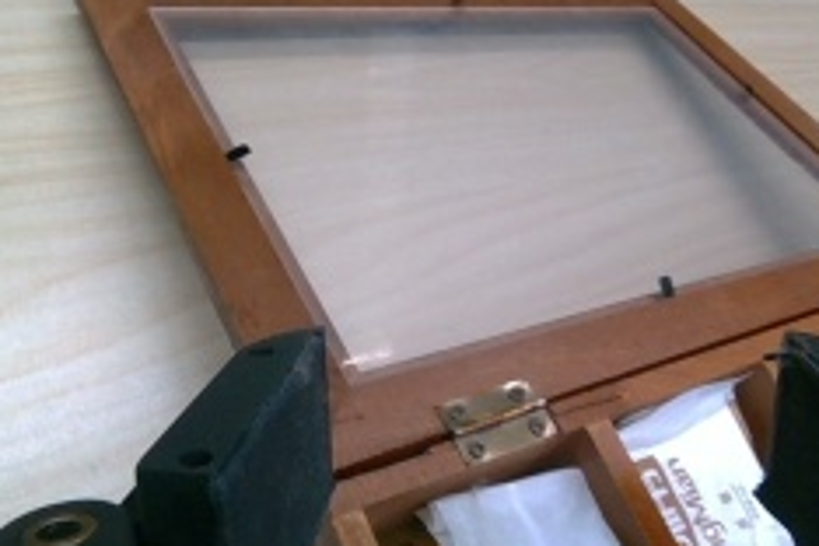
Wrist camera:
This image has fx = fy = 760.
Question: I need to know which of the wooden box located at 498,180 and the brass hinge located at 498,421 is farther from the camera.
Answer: the wooden box

